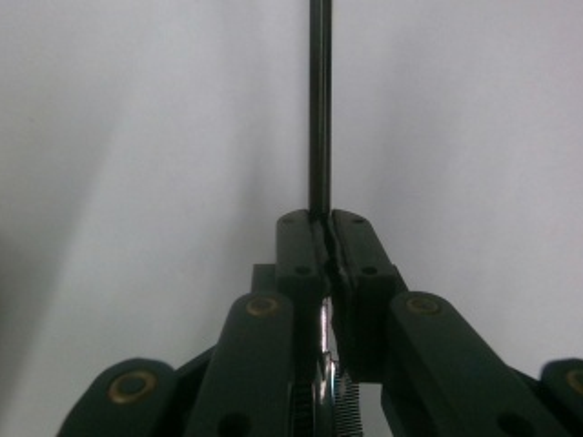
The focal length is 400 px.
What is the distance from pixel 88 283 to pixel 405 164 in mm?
103

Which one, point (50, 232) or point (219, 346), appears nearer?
point (219, 346)

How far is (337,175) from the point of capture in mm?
123

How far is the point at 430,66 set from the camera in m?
0.13

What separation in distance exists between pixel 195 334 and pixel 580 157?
0.475ft

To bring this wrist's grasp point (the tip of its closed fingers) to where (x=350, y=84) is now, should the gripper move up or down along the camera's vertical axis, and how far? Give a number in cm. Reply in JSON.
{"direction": "up", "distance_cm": 5.1}

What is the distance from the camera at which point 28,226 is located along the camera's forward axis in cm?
10.7

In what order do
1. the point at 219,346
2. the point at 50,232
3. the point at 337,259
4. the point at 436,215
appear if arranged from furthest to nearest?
the point at 436,215, the point at 50,232, the point at 337,259, the point at 219,346

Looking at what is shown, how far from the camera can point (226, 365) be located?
5.8cm

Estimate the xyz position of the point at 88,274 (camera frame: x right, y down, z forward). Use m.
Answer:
(-0.057, 0.016, 0.109)

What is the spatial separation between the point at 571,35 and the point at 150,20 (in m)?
0.15

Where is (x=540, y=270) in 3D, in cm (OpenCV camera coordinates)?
(8.5, 1.8, 13.6)

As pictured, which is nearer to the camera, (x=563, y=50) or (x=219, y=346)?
(x=219, y=346)

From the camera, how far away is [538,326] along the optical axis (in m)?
0.14

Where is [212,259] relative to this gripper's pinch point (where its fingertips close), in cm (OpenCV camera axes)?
(-3.0, 0.5, 0.2)

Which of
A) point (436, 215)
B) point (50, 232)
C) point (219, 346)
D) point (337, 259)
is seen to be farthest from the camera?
point (436, 215)

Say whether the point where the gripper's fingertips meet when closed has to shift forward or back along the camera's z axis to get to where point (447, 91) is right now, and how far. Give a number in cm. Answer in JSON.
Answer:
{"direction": "forward", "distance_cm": 2.0}

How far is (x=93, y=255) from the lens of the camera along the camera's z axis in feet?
0.36

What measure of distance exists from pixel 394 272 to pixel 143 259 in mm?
72

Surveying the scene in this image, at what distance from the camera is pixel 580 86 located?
0.14 metres

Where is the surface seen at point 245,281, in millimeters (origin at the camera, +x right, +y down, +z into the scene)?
(-14, 19, 117)

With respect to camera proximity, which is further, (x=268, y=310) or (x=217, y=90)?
(x=217, y=90)

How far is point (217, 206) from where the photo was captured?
0.385ft

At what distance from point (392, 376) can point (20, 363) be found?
98 mm

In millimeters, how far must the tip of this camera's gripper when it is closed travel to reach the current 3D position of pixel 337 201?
16

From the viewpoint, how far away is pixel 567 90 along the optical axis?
0.469 feet

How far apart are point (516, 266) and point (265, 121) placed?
0.10m
